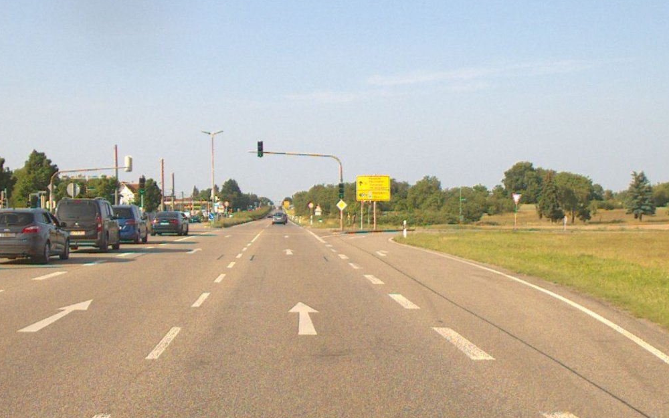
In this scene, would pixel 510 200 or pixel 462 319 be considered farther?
pixel 510 200

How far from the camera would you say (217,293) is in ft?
63.9

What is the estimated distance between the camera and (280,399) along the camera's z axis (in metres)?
8.59

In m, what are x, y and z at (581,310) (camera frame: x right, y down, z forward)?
(3.82, 1.50, 16.88)

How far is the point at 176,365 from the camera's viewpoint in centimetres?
1040

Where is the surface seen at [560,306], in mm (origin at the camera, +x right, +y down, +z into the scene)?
(3609, 1488, 17423)

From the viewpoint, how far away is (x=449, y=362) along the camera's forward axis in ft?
35.5

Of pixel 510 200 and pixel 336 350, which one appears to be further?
pixel 510 200

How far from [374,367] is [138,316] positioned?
5702mm

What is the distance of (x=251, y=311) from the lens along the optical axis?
15.9m

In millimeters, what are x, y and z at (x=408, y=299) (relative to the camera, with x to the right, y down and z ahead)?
(1260, 1478, 18528)

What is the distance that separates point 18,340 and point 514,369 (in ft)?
18.4

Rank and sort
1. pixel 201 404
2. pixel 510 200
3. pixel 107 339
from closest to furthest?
pixel 201 404 → pixel 107 339 → pixel 510 200

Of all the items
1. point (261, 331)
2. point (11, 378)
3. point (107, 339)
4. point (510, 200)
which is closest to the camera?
point (11, 378)

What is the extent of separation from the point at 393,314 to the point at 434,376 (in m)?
6.04

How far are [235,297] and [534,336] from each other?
23.1 feet

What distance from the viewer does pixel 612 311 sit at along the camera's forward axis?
16765mm

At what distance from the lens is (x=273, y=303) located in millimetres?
17454

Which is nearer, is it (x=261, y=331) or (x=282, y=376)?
(x=282, y=376)

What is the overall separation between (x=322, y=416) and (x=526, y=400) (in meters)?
1.78

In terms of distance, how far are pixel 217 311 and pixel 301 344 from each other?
3.99 meters

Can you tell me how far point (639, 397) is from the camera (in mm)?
8982

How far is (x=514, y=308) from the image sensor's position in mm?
16914
